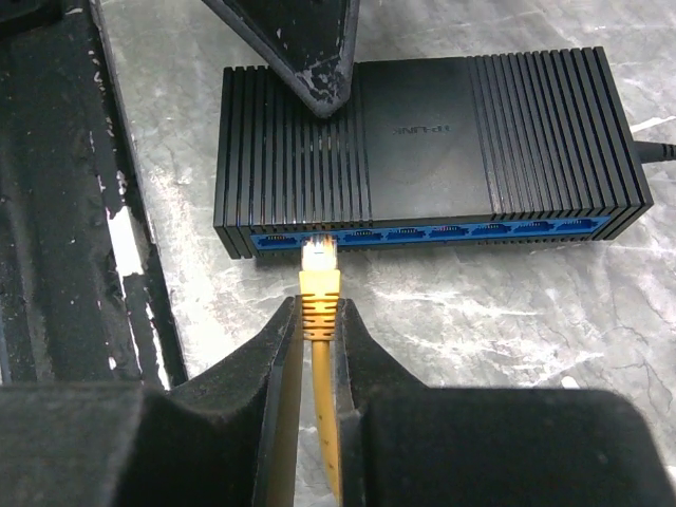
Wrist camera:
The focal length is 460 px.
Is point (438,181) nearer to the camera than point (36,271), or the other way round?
point (438,181)

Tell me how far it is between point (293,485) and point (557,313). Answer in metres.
about 0.116 meters

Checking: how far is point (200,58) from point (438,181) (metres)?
about 0.129 meters

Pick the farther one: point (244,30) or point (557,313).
point (557,313)

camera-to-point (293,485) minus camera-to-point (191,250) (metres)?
about -0.074 meters

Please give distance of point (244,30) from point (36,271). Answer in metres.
about 0.133 meters

